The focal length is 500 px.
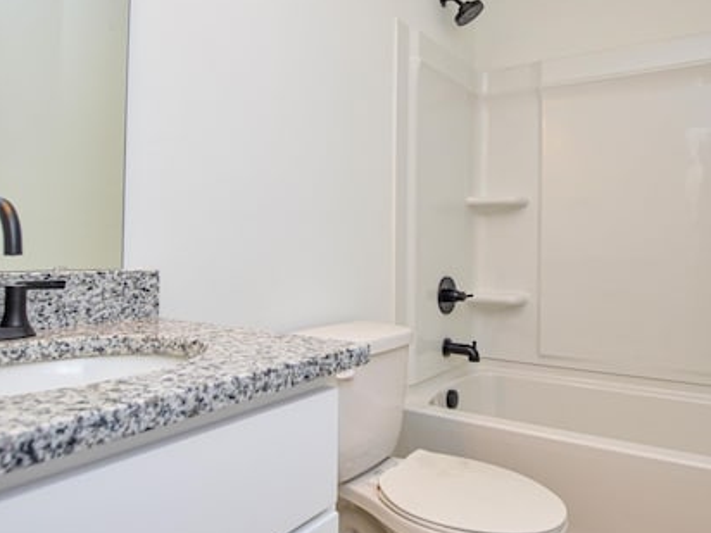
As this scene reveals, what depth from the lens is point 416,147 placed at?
6.53ft

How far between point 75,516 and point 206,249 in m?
0.85

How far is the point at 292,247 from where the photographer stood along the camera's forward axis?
59.6 inches

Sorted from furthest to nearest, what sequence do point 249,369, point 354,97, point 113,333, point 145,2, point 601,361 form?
point 601,361 → point 354,97 → point 145,2 → point 113,333 → point 249,369

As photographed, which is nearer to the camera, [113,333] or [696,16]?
[113,333]

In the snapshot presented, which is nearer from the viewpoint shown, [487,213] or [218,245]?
[218,245]

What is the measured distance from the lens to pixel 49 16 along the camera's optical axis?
3.31 feet

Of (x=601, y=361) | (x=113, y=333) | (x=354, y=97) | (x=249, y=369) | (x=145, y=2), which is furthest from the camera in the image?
(x=601, y=361)

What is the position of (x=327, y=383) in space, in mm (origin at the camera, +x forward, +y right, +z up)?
(778, -39, -176)

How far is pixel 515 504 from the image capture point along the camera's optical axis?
1.20 metres

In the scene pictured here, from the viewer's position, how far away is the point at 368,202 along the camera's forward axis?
5.89ft

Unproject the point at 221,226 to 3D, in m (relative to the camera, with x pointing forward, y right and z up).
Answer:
(1.31, -0.33, 0.10)

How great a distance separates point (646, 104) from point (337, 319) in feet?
5.24

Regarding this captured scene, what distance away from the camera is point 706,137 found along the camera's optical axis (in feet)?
6.18

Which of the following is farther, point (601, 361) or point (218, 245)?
point (601, 361)

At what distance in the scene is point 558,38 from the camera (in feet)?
7.36

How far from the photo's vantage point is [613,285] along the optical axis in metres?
2.11

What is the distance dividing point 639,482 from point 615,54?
1.71 meters

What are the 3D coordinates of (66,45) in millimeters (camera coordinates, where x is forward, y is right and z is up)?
(1027, -554, 431)

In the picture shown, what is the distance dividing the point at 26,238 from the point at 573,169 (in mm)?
2038

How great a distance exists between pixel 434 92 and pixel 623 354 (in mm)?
1393

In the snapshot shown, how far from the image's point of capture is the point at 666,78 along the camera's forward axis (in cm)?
196

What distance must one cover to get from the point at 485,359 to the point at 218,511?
2.03m
